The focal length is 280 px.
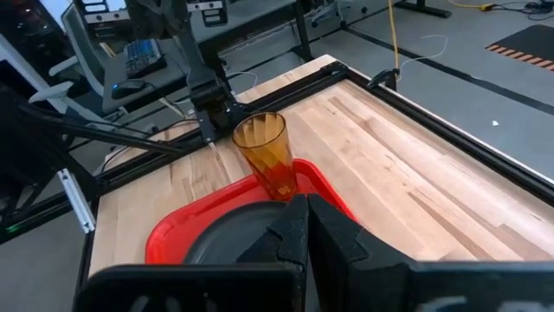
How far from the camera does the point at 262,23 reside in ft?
3.467

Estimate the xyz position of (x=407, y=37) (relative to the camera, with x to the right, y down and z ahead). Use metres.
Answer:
(1.306, -1.220, 2.844)

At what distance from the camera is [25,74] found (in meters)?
2.420

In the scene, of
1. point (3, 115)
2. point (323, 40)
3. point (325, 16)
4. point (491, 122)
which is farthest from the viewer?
point (325, 16)

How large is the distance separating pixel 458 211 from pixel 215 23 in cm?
47.2

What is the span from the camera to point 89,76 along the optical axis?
177.1cm

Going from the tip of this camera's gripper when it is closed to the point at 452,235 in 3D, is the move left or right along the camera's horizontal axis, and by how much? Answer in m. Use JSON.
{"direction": "right", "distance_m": 0.245}

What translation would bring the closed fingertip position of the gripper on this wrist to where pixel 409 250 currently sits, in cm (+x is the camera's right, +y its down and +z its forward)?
(18.2, 12.0, 30.5)

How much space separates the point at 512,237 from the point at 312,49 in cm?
318.2

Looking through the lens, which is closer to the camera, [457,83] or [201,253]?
[201,253]

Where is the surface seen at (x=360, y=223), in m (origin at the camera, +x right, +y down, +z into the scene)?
(0.135, 0.111, 0.468)

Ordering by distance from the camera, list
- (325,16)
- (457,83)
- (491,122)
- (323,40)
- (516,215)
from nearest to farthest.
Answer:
1. (516,215)
2. (491,122)
3. (457,83)
4. (323,40)
5. (325,16)

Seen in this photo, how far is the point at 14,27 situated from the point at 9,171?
4.568 ft

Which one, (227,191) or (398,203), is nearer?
(398,203)

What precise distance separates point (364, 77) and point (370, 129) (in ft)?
0.663

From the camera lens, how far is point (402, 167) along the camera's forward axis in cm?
52.7

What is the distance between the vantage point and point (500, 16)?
2.612 metres

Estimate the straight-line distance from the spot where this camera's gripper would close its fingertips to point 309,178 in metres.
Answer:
0.462

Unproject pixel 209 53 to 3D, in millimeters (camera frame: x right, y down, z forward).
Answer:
(-261, -381, 1027)

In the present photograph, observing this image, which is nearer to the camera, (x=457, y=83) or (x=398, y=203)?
(x=398, y=203)

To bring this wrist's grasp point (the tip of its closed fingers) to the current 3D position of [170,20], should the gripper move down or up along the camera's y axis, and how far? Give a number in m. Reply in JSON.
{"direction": "up", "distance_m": 0.184}

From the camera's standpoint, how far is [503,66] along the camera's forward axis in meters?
2.082

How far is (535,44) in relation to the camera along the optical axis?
2.162 m

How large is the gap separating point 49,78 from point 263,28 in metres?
2.465

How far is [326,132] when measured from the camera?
0.662 m

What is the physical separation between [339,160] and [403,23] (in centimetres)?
319.3

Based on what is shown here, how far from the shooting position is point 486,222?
0.411 metres
